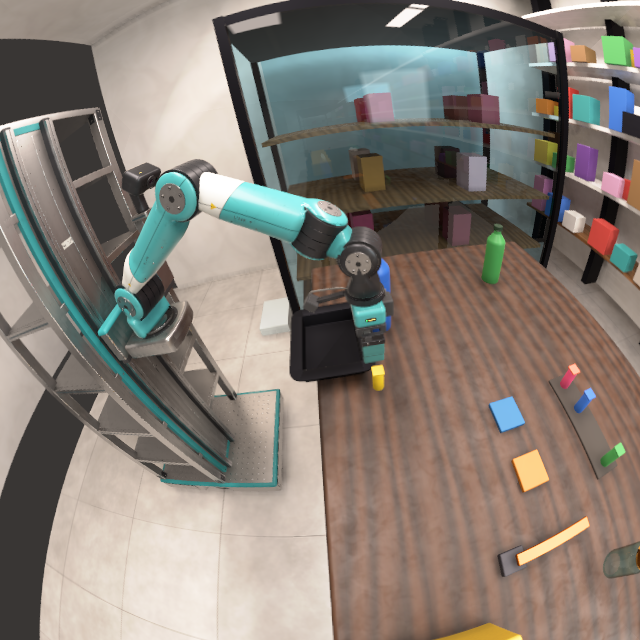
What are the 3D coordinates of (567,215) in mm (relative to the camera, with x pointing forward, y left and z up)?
(1467, -1927, 813)

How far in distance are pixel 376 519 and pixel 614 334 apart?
239.6 cm

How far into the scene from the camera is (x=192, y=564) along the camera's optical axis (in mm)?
885

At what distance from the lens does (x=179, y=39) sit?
50.54 inches

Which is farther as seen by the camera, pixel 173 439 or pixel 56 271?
pixel 173 439

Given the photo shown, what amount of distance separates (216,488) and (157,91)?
3.040m

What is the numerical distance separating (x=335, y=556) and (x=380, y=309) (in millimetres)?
464

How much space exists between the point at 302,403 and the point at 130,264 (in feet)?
4.129

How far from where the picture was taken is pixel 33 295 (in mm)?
397

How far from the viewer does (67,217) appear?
19.19 inches

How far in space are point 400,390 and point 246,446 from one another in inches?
36.65

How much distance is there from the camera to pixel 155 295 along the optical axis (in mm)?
612

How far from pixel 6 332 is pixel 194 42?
2512 mm

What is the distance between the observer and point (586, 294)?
5.578 feet

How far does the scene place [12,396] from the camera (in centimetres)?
153.9

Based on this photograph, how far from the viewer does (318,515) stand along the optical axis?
105.8 cm

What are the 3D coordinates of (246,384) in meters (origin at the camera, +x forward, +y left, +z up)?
(1.735, 0.475, -0.417)

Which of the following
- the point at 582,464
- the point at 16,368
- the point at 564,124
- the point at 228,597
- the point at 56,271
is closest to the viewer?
the point at 582,464

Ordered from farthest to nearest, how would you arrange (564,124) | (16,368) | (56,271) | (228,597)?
(16,368), (564,124), (228,597), (56,271)

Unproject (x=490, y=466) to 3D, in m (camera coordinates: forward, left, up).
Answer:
(0.453, -0.355, -0.305)

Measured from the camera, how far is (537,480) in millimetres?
383

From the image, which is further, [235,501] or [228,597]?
[235,501]

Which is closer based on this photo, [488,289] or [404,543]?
[404,543]
